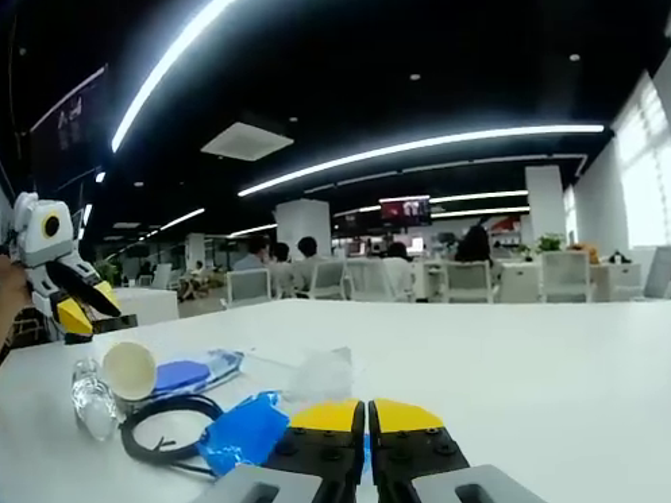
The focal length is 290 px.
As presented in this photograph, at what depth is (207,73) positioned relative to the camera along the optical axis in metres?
2.171

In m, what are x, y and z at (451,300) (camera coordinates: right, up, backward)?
(1.171, -0.484, -2.707)

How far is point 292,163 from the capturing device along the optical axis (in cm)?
451.9

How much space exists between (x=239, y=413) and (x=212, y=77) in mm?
2997

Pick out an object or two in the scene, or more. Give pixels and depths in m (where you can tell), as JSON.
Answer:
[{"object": "black ring", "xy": [166, 430]}, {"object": "flat blue packet", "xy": [180, 376], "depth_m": 0.351}, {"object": "clear bottle", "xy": [93, 397]}]

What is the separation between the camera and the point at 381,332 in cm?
62.9

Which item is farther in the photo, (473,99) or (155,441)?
(473,99)

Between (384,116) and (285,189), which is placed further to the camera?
(285,189)

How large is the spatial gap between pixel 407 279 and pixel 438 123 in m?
2.193

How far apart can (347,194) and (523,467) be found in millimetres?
5085

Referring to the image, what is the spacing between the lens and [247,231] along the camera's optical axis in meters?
4.994

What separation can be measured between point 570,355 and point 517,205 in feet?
16.072

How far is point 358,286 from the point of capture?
280.5cm

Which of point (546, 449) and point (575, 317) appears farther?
point (575, 317)

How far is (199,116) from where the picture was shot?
287.8 centimetres

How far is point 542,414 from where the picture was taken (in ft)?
0.667

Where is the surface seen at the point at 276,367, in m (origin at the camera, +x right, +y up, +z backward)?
(-0.101, -0.191, -0.442)

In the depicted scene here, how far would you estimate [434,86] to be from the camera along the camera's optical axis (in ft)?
8.457
